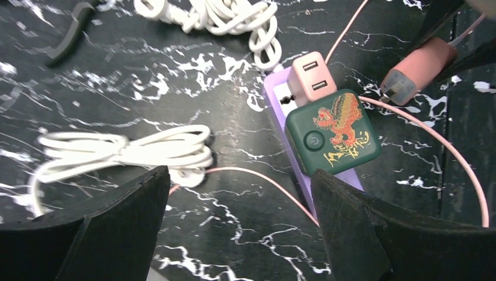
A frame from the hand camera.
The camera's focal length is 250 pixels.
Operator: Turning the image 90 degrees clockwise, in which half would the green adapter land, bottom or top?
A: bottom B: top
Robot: A
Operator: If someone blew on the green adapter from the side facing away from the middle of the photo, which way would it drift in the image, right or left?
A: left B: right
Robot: A
